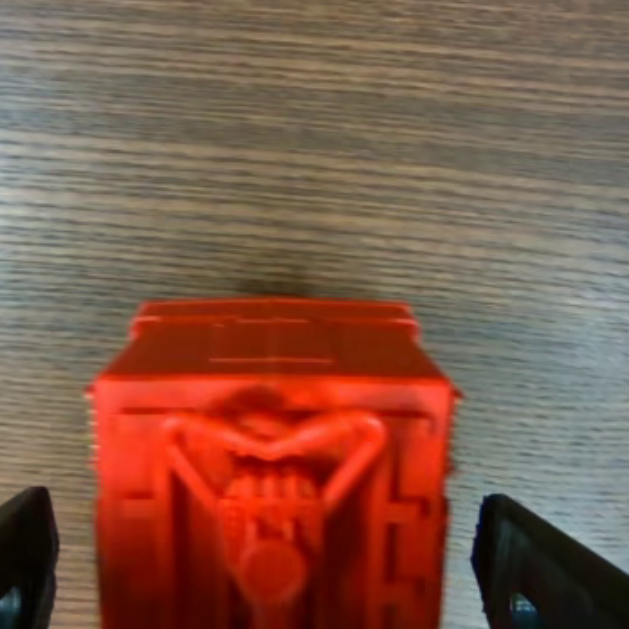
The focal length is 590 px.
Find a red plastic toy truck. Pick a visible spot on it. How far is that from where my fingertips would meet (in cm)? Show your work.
Where the fingertips would meet: at (274, 517), depth ~ 9.5 cm
Red plastic toy truck: at (274, 397), depth ~ 7.1 cm
Ahead = object depth - fingertip depth = 7.1 - 9.5 = -2.4 cm
Right of the fingertips ~ 0.0 cm
Down from the fingertips ~ -2.3 cm
Straight-line distance = sqrt(ahead**2 + right**2 + down**2) = sqrt((-2.4)**2 + 0.0**2 + (-2.3)**2) = 3.3 cm
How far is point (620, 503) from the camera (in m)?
0.146
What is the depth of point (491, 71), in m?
0.128
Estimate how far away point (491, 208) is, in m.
0.133
